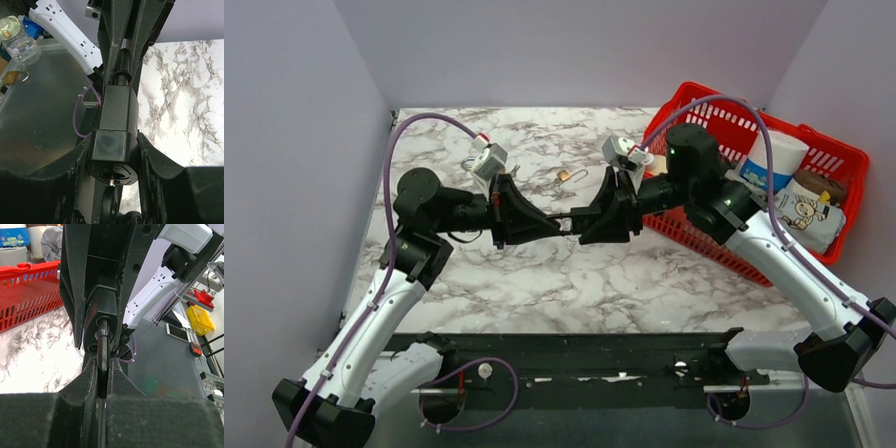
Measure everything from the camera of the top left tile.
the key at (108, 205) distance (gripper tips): 6.1 cm
